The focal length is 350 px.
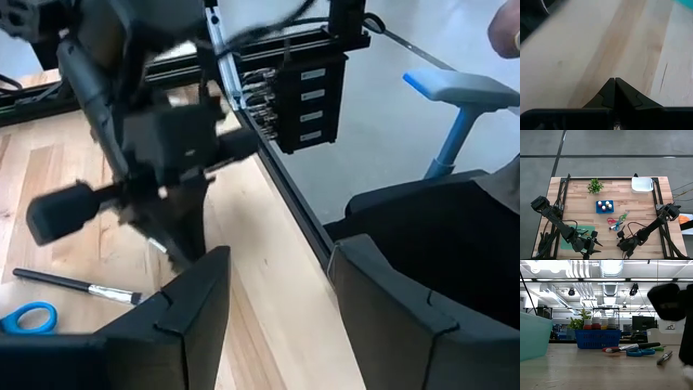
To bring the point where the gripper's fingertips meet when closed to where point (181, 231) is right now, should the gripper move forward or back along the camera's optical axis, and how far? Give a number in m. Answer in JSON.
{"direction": "forward", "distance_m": 0.161}

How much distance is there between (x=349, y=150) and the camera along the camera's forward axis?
1.694 meters

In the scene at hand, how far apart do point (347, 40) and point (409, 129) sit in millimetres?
1323

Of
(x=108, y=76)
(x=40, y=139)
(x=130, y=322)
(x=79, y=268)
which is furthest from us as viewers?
(x=40, y=139)

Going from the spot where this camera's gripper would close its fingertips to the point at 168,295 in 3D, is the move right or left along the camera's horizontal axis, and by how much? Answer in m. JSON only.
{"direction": "left", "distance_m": 0.026}

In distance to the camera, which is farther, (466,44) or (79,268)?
(466,44)

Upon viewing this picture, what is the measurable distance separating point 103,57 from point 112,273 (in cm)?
18.2

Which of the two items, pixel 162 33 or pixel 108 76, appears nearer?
pixel 162 33

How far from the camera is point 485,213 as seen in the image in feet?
1.711

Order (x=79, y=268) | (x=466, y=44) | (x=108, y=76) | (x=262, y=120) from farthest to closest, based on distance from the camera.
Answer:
1. (x=466, y=44)
2. (x=262, y=120)
3. (x=79, y=268)
4. (x=108, y=76)

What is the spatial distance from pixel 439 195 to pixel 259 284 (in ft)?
1.351

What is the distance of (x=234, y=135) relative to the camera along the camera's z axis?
299mm

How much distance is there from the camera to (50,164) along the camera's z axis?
17.01 inches

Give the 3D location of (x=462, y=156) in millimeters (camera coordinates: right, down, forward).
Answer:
(963, -183, 1685)

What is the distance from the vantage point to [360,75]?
2.248m

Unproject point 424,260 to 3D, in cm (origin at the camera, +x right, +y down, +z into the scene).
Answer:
(23.8, 9.5, 51.1)

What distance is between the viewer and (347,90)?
2104mm

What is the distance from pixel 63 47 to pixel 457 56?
8.755ft

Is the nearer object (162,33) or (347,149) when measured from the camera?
(162,33)

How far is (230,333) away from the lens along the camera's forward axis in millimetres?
263

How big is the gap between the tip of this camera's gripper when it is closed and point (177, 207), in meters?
0.174

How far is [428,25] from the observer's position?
2740 mm

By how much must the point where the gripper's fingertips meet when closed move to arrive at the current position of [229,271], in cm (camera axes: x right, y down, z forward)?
(-1.6, 0.1, -1.1)

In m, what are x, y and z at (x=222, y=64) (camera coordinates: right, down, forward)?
(-0.054, -0.186, 0.501)

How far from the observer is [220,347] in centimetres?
8.9

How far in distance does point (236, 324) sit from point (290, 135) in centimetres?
47.1

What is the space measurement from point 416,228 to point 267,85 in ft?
1.121
